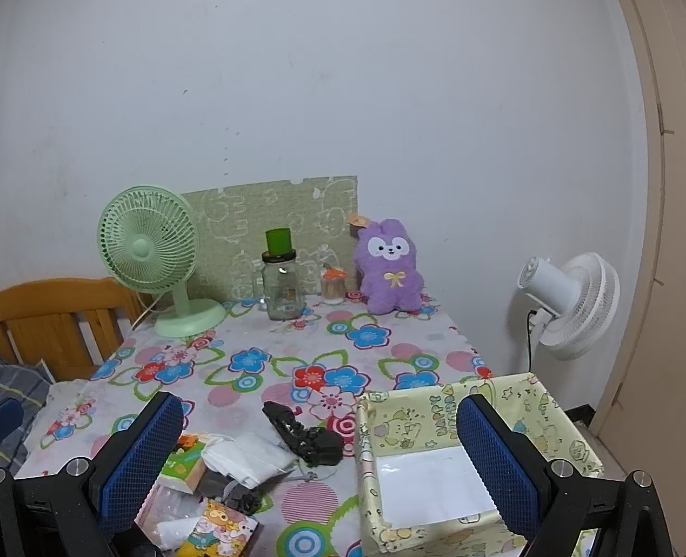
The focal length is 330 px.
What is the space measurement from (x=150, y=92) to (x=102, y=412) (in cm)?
72.1

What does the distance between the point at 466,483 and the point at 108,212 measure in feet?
2.288

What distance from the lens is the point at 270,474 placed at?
0.891 ft

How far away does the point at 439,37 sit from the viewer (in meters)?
0.652

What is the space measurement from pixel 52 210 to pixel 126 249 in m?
0.478

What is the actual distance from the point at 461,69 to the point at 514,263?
54.2cm

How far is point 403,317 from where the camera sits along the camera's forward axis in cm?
67.5

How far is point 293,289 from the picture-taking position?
68.2 centimetres

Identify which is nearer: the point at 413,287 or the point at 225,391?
the point at 225,391

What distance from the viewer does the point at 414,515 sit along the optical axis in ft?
0.828

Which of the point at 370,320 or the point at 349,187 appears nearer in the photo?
the point at 370,320

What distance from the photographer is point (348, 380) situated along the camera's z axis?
0.484m

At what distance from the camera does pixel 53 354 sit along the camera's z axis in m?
0.765

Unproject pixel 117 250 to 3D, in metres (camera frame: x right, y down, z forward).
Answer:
(-0.423, -0.060, 0.525)

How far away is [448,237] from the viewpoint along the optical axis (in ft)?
2.684

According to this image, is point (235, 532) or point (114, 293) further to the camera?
point (114, 293)

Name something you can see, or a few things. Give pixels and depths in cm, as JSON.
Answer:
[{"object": "table", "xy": [267, 363], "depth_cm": 53.5}, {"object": "black bag", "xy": [305, 436], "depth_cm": 33.1}, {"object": "white fan", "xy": [570, 303], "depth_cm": 68.4}, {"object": "white cloth", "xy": [251, 458], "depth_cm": 27.8}, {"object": "yellow patterned box", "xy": [457, 471], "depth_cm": 29.6}]

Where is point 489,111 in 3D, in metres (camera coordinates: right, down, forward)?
(0.381, -0.433, 0.722)
